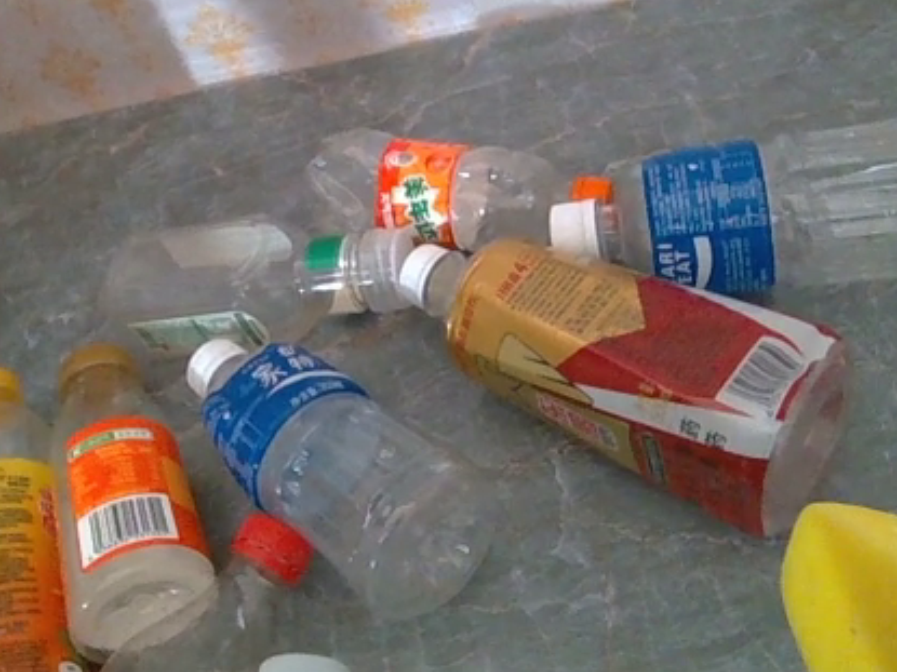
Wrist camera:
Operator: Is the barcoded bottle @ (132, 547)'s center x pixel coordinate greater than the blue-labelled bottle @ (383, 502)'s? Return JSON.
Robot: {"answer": "no"}
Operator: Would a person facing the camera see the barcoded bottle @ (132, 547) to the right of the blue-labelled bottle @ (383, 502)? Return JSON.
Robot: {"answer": "yes"}
